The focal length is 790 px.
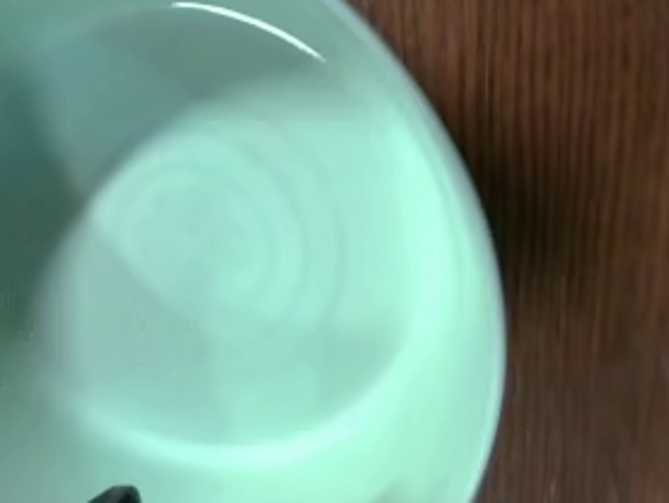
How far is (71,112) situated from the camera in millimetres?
147

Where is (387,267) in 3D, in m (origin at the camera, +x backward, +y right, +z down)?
(-0.144, 0.010, 0.003)

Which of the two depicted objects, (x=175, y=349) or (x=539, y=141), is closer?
(x=539, y=141)

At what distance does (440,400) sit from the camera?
13.7 cm

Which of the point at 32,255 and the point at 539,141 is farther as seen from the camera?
the point at 32,255

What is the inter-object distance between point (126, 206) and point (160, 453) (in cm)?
4.9

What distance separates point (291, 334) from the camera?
153 mm

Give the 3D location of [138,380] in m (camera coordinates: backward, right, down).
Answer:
(-0.160, -0.038, 0.025)

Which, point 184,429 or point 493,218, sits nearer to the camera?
point 493,218

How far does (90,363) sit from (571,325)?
93mm

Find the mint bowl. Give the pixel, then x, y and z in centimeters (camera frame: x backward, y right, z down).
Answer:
[83,226], at (-15.5, -4.6, -0.5)

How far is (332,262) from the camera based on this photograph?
0.147 meters

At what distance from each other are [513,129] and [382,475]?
0.065 meters

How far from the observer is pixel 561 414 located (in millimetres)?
147

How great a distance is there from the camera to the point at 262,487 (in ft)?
0.503

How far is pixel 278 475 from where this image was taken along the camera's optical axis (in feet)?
0.505

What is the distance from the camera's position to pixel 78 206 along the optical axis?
154mm

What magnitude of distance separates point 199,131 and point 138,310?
37 millimetres
